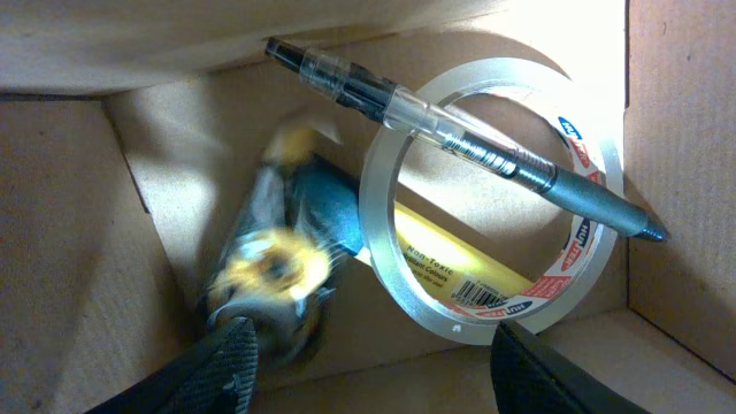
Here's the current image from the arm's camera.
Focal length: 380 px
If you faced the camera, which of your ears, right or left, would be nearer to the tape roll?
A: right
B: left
B
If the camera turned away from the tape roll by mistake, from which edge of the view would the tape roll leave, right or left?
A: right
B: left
A
